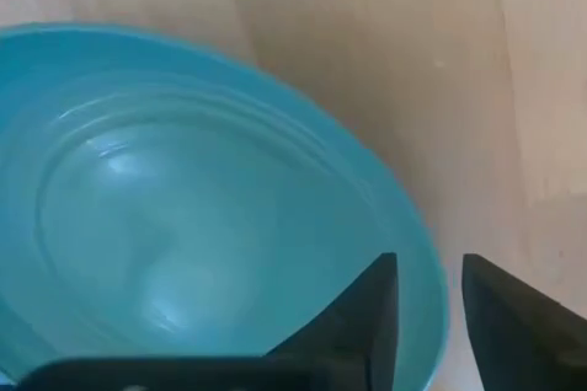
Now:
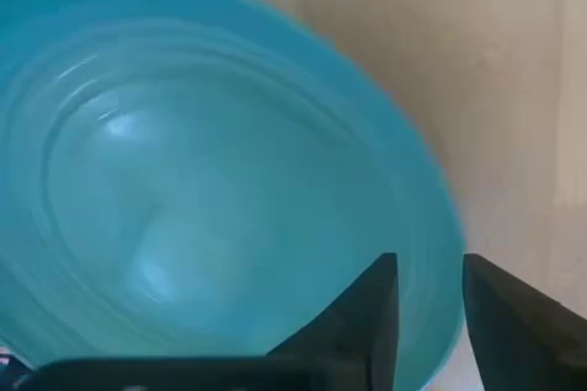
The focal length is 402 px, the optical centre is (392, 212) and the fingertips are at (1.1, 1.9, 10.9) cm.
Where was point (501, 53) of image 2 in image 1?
[449, 61]
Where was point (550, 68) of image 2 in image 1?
[500, 71]
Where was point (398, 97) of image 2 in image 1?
[357, 116]
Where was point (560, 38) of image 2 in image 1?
[505, 42]
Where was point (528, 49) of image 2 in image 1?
[475, 55]
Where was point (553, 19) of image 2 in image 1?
[494, 23]
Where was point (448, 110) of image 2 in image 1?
[408, 122]
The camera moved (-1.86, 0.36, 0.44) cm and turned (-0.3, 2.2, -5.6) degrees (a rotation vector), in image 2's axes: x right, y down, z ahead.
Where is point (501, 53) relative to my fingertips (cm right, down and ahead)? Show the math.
Match in image 1: (449, 61)
Lens distortion: small
Without the rotation = (449, 61) rotated by (0.3, -2.2, 5.6) degrees = (448, 65)
Disparity in x = 448 − 501 = -53 px
Pixels from centre = 448 − 392 = 56 px
Depth = (focal length × move right − pixels from centre × move ahead) ÷ disparity = (402 × (-1.86) − 56 × 0.44) ÷ (-53) = (-747.72 − 24.64) ÷ (-53) = -772.36 ÷ (-53) = 14.6 cm
Right of the camera = (x − centre x) × depth ÷ focal length = (501 − 392) × 14.6 ÷ 402 = 4.0 cm
Down from the camera = (y − centre y) × depth ÷ focal length = (53 − 212) × 14.6 ÷ 402 = -5.8 cm
From the fingertips = (right, down, depth) − fingertips = (4.0, -5.8, 14.6) − (1.1, 1.9, 10.9) = (2.9, -7.7, 3.7) cm
Is that point where the fingertips would close? no
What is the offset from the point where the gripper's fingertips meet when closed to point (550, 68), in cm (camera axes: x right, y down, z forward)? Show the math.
Match in image 1: (500, 71)
Lens distortion: small
Without the rotation = (500, 71) rotated by (0.3, -2.2, 5.6) degrees = (497, 80)
Disparity in x = 497 − 550 = -53 px
Pixels from centre = 497 − 392 = 105 px
Depth = (focal length × move right − pixels from centre × move ahead) ÷ disparity = (402 × (-1.86) − 105 × 0.44) ÷ (-53) = (-747.72 − 46.2) ÷ (-53) = -793.92 ÷ (-53) = 15.0 cm
Right of the camera = (x − centre x) × depth ÷ focal length = (550 − 392) × 15.0 ÷ 402 = 5.9 cm
Down from the camera = (y − centre y) × depth ÷ focal length = (68 − 212) × 15.0 ÷ 402 = -5.4 cm
From the fingertips = (right, down, depth) − fingertips = (5.9, -5.4, 15.0) − (1.1, 1.9, 10.9) = (4.8, -7.3, 4.1) cm
Is that point where the fingertips would close? no
